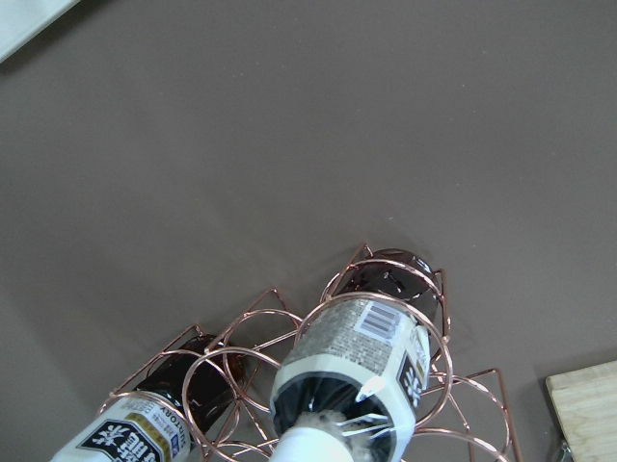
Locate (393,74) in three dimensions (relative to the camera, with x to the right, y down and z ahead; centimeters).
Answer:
(5.6, -10.4, 29.9)

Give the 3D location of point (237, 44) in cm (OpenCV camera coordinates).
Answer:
(-5.0, -12.8, 30.9)

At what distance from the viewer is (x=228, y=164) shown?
34.0 centimetres

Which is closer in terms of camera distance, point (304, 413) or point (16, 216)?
point (304, 413)

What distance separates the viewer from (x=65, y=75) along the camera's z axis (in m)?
0.34

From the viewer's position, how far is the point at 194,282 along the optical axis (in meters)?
0.38

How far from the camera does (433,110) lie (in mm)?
302

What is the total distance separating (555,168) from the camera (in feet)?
0.99

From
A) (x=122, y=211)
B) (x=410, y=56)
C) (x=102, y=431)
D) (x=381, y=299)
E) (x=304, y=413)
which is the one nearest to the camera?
(x=304, y=413)

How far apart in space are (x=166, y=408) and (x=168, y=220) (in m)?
0.15

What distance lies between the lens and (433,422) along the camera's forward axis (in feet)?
1.28

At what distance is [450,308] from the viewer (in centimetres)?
35.0

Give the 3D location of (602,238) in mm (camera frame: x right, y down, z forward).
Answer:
(205, 6, 312)

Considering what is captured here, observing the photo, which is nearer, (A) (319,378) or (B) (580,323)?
(A) (319,378)

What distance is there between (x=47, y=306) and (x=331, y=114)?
1.056 ft

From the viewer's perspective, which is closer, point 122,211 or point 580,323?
point 580,323

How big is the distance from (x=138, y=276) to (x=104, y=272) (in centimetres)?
3.2

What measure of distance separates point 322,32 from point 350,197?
116 mm

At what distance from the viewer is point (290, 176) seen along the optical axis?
33.6 centimetres

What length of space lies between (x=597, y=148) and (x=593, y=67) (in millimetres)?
52

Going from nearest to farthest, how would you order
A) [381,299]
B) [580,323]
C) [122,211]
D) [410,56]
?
[381,299]
[410,56]
[580,323]
[122,211]

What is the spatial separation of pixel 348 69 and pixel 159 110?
14.4cm

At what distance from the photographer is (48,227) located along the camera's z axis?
389mm
